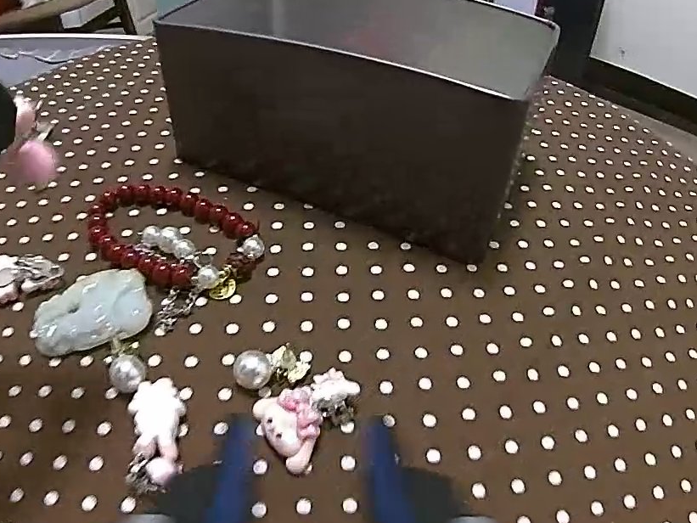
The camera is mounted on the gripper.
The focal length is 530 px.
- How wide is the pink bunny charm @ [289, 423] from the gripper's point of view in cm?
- 1.6 cm
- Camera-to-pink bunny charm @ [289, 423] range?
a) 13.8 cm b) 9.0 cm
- a
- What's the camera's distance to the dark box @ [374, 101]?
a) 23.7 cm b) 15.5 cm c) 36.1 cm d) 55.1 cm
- b
